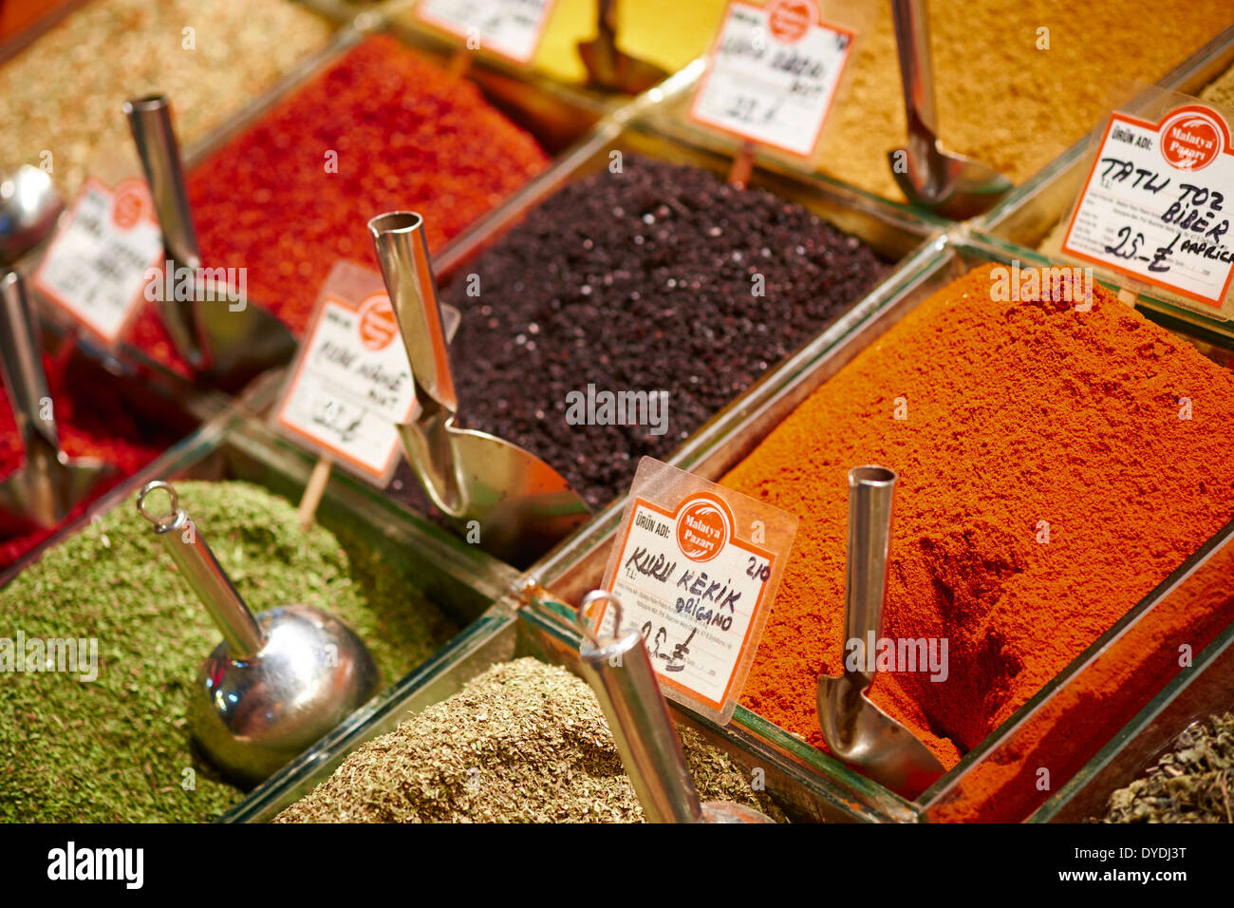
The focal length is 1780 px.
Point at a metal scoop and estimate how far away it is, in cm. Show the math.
Position in the image: (448, 448)
Endpoints: (371, 221), (530, 562)
Apparent size = √((530 - 371)² + (562 - 221)²) = 376 px
True size ≈ 17.4 cm
Depth = focal length · true size / apparent size = 1780 · 17.4 / 376 = 82.4 cm
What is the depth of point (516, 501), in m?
0.836
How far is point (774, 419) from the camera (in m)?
0.846
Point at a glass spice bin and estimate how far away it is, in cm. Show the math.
Position in the image: (658, 147)
Endpoints: (248, 389), (939, 221)
Apparent size = √((939 - 248)² + (389 - 221)²) = 711 px
True size ≈ 40.7 cm
Depth = focal length · true size / apparent size = 1780 · 40.7 / 711 = 101.9 cm
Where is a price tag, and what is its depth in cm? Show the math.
Position in the image: (698, 580)
Endpoints: (687, 475), (712, 719)
Apparent size = √((712 - 687)² + (719 - 475)²) = 245 px
True size ≈ 9.7 cm
Depth = focal length · true size / apparent size = 1780 · 9.7 / 245 = 70.5 cm
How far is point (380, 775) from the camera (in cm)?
71.9
